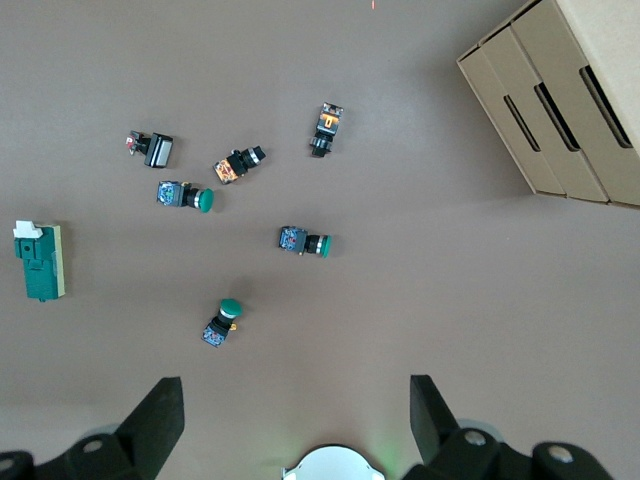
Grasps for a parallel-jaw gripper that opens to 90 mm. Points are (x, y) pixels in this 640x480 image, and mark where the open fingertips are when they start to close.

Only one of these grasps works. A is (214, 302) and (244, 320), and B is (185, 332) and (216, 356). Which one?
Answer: A

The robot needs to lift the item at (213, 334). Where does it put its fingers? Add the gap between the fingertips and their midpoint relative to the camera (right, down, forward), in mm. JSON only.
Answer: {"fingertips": [[210, 311], [242, 329]], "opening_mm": 62, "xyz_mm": [-162, 134, 653]}

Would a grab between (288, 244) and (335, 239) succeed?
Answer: No

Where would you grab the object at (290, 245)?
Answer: [[301, 256], [309, 223]]

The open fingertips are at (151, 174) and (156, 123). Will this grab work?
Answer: Yes

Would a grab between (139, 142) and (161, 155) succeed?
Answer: No

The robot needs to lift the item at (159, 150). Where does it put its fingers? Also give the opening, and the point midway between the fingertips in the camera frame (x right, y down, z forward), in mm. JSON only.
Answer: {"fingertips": [[149, 129], [150, 172]], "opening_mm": 66, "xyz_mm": [-266, -140, 596]}

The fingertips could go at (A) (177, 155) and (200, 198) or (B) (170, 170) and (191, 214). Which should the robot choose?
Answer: B

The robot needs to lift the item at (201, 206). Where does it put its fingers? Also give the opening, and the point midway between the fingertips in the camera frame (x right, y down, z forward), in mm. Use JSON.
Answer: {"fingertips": [[186, 211], [190, 177]], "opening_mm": 55, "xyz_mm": [-211, -74, 609]}

